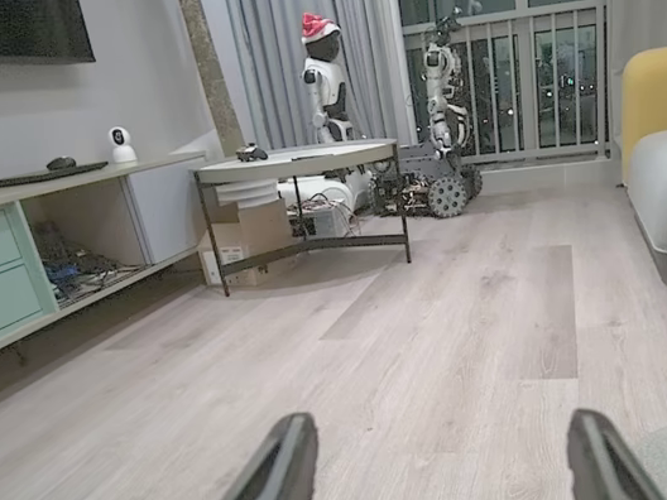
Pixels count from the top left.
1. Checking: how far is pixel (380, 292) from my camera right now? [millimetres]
2157 mm
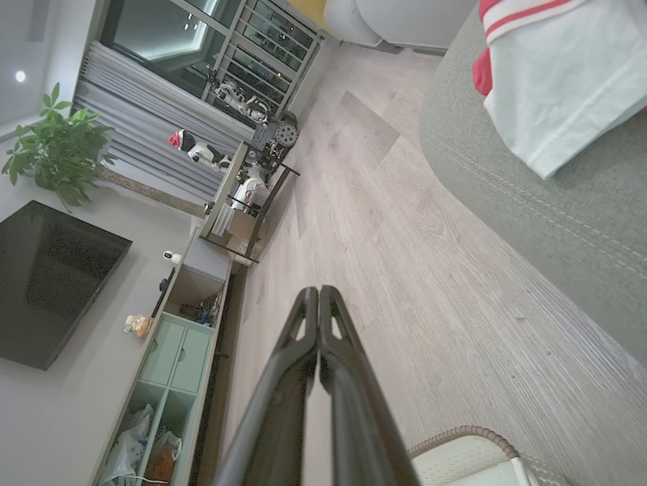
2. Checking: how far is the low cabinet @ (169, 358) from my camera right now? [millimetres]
1731 mm
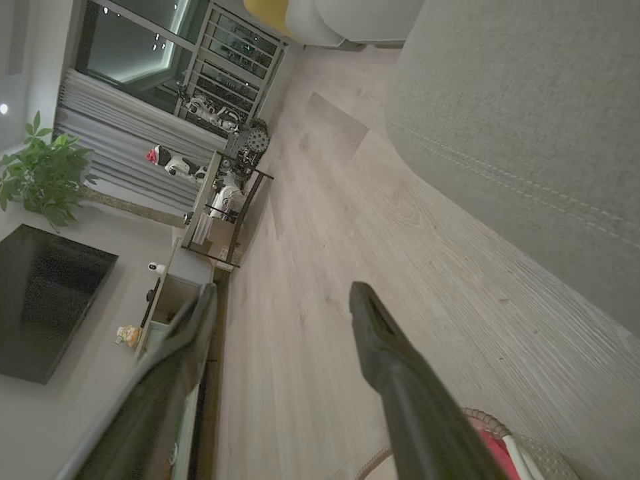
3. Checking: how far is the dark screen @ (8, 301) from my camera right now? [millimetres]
1736 mm
